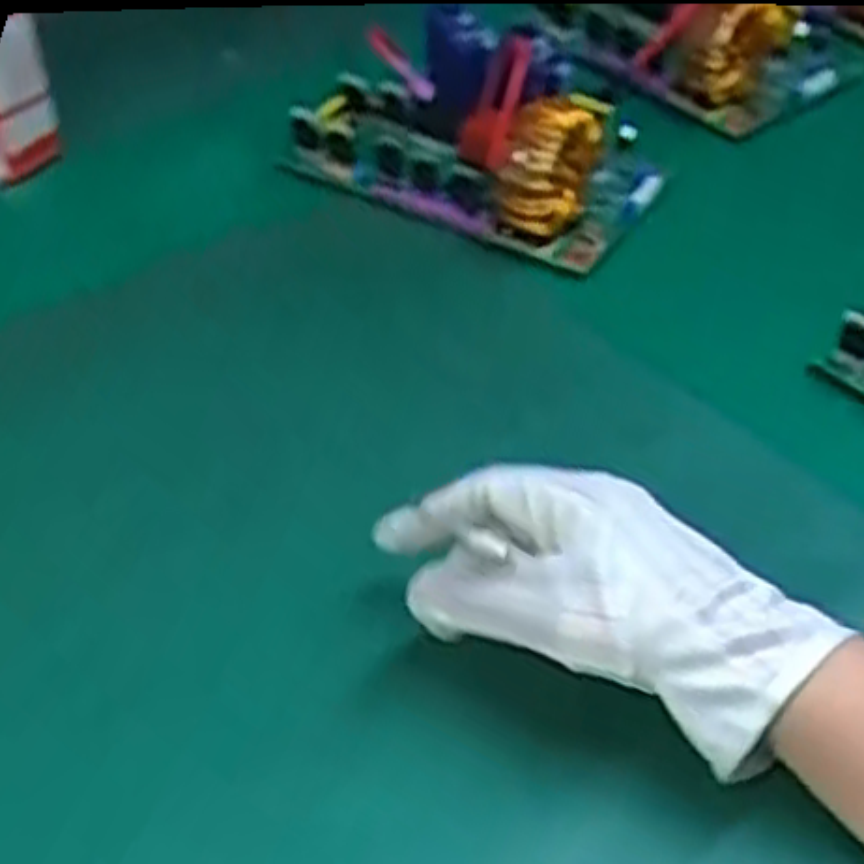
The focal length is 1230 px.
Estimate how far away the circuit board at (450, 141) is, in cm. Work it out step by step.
Opposite edges: (336, 77), (659, 198)
Real size ≈ 18.9 cm
Size in the image = √((659 - 336)² + (198 - 77)²) = 345 px
Distance from the camera = focal length × real size / size in the image = 1230 × 18.9 / 345 = 67.4 cm
